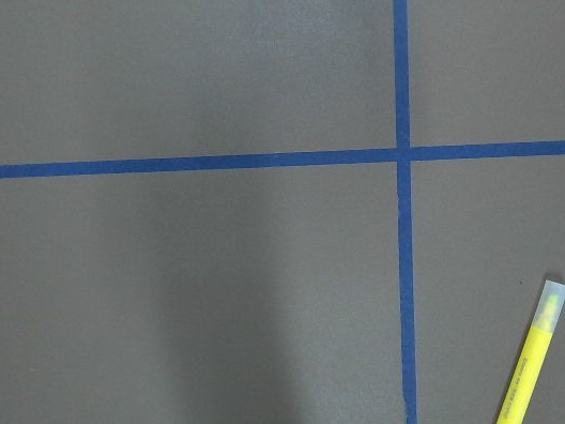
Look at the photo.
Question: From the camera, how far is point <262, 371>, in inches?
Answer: It's roughly 14.7 in from the lens.

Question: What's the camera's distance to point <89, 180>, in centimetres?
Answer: Maybe 38.1 cm.

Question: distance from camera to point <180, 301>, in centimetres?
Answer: About 37.7 cm.

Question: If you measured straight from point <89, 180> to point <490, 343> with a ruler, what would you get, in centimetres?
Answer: Close to 32.6 cm.

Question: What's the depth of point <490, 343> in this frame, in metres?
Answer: 0.361 m.

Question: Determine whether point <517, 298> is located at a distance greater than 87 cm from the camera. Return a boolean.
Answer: false

